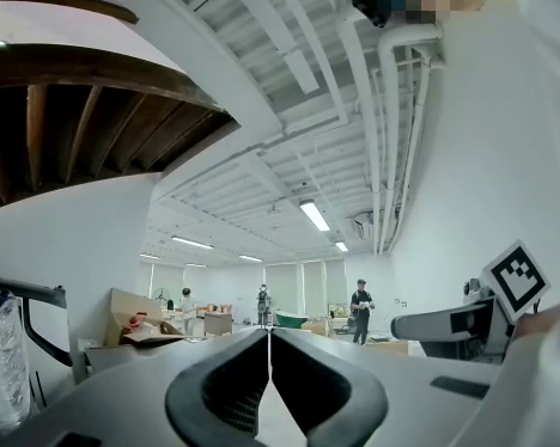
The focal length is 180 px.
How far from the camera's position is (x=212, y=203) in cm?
297.8

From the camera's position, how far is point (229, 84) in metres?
0.96

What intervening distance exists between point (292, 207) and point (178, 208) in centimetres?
186.9

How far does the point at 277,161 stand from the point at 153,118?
1.38 meters

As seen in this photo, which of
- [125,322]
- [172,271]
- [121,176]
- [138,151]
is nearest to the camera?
[125,322]

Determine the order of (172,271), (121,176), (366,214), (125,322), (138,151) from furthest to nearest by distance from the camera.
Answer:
1. (172,271)
2. (366,214)
3. (121,176)
4. (138,151)
5. (125,322)

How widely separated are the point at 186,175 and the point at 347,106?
5.600 feet

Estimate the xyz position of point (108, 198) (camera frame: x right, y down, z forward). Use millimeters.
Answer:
(-1640, -282, 1323)

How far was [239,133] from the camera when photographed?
4.468 feet

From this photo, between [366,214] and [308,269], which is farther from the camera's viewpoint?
[308,269]

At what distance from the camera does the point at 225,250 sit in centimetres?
509.4

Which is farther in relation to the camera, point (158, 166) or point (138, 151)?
point (158, 166)

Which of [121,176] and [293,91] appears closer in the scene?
[293,91]

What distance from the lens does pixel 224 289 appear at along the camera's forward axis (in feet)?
18.95

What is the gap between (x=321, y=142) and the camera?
71.25 inches

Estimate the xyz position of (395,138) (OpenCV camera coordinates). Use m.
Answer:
(0.899, -0.678, 1.248)

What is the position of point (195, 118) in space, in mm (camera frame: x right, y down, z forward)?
(-615, -803, 1195)

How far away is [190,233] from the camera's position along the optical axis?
4.13 metres

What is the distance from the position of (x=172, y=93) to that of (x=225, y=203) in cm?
228.1

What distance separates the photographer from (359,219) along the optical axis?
3.41 meters

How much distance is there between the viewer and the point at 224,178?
2322mm

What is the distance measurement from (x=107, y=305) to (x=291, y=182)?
100.94 inches

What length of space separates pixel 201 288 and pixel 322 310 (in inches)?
162.61
